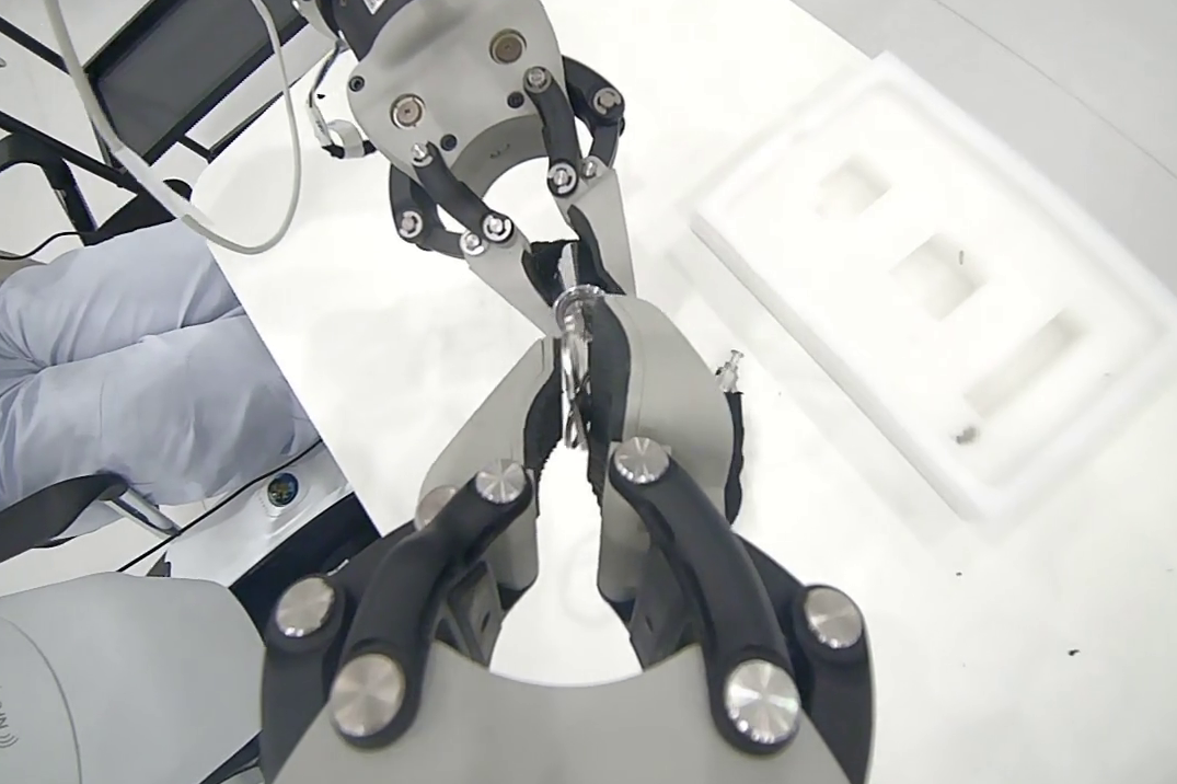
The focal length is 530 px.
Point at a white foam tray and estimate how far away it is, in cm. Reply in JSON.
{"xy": [978, 315], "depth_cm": 37.1}
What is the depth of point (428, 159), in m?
0.172
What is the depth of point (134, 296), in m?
0.643
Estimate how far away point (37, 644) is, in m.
0.312
